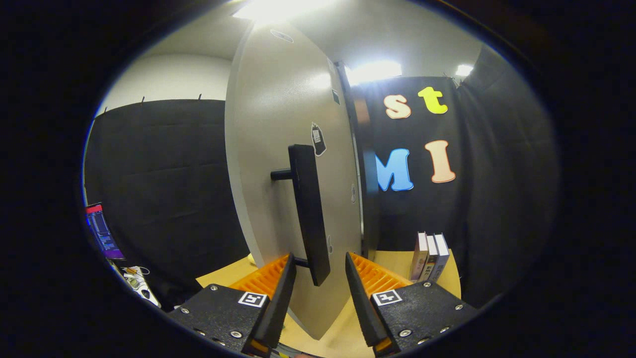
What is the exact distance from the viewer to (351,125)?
39.1 centimetres

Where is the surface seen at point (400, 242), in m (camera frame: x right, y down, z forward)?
(0.516, 0.437, 0.933)

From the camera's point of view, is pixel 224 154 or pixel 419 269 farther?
pixel 224 154

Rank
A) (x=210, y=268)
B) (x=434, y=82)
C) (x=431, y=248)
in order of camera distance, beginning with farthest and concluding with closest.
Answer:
1. (x=210, y=268)
2. (x=434, y=82)
3. (x=431, y=248)

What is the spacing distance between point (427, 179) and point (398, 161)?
22.8 cm

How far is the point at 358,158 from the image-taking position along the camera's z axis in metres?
0.40

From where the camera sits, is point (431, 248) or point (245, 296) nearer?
point (245, 296)

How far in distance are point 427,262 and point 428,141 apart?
81.1cm

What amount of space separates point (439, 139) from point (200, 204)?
1729 millimetres

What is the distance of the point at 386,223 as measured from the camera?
38.55 inches

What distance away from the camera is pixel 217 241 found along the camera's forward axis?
1.04 meters

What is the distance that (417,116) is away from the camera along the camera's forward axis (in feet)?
2.80

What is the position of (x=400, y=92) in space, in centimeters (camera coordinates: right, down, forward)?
(55.4, -75.7, 88.3)

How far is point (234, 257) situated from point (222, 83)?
1.96 meters

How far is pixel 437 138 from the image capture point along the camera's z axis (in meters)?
0.80

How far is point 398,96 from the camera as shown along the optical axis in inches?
35.29

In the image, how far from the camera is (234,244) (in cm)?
112.5

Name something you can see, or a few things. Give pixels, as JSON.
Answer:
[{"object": "pale grey cabinet door", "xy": [278, 164]}, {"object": "tall black bar handle", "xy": [309, 214]}]
